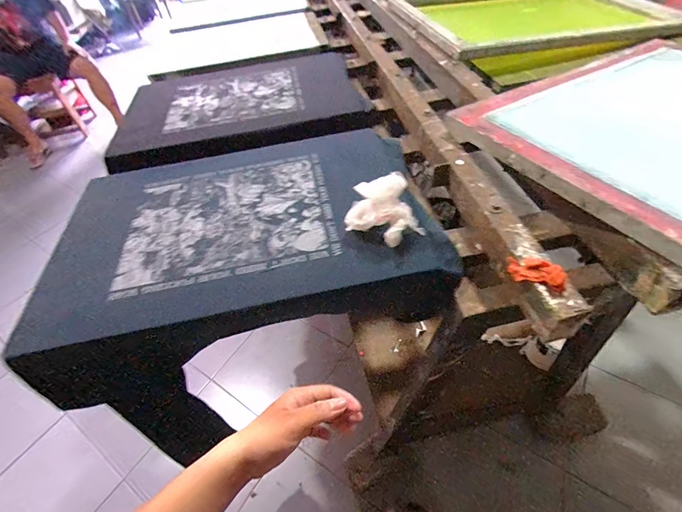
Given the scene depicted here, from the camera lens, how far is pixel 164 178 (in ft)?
2.267

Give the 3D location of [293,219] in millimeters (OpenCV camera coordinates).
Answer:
(-78, -61, 561)

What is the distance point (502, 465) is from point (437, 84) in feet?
3.583

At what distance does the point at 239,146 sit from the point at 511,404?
3.484 feet

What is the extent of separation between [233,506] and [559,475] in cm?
97.9

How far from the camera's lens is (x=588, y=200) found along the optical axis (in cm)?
44.9

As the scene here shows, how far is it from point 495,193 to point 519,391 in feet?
2.642

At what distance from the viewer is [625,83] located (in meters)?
0.649

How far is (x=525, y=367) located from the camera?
3.401 ft

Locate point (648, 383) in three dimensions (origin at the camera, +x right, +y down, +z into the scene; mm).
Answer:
(1106, 459, 1224)

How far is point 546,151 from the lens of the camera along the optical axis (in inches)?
19.68

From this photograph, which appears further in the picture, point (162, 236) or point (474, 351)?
point (474, 351)

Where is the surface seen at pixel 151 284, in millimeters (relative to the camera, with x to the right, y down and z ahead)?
(-276, 40, 497)

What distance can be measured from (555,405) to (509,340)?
0.223 m

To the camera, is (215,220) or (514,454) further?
(514,454)

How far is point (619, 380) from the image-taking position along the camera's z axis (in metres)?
1.277

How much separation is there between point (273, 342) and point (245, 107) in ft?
3.039

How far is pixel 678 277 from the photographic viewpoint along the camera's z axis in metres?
0.376

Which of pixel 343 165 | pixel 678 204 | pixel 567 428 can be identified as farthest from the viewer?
pixel 567 428

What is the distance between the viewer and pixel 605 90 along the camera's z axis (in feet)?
2.088

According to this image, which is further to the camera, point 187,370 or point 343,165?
point 187,370

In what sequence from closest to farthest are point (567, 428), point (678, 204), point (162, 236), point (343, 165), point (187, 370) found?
point (678, 204) < point (162, 236) < point (343, 165) < point (567, 428) < point (187, 370)

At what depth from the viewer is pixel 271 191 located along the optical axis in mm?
613
